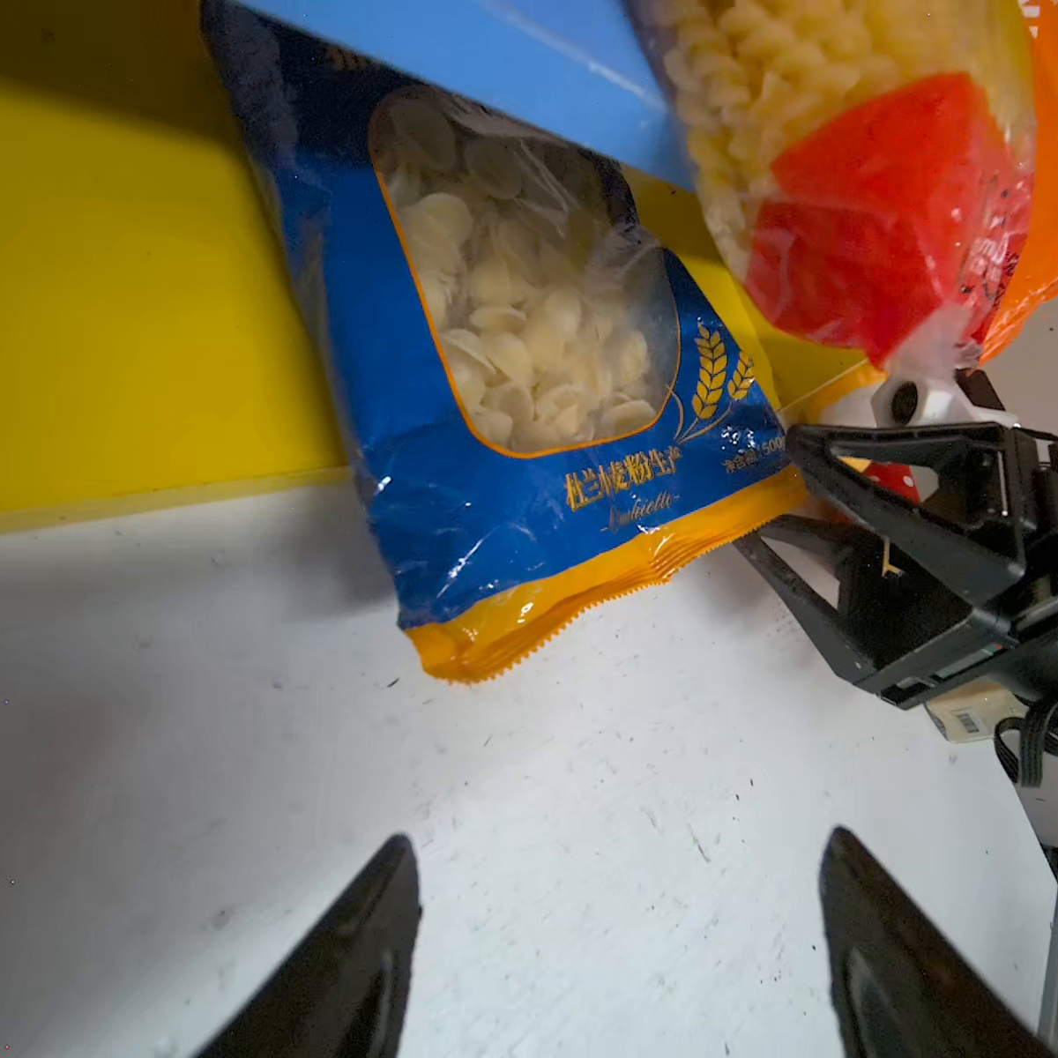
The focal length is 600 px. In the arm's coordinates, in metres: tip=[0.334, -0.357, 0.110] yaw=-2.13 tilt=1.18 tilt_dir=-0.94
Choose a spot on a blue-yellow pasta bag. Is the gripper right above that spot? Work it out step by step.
Blue-yellow pasta bag: pixel (534, 393)
Where the gripper would land: (356, 888)
Error right in the image ≈ -0.011 m, ignoring height (the point only appears right of the landing spot because of the viewpoint)
Error up in the image ≈ 0.098 m
Image right, in the arm's axes = (cos(yaw), sin(yaw)) = (cos(-2.13), sin(-2.13)) = (-0.531, -0.848)
Image up, in the arm's axes = (-sin(yaw), cos(yaw)) = (0.848, -0.531)
Move = error right × image right + error up × image up = -0.011 × (-0.531, -0.848) + 0.098 × (0.848, -0.531) = (0.089, -0.043) m
Target = tip + move = (0.334, -0.357) + (0.089, -0.043) = (0.423, -0.400) m
Length of the move = √(0.089² + (-0.043)²) = 0.099 m
Lined up (within 0.02 m)? 0.099 ≥ 0.02, so no
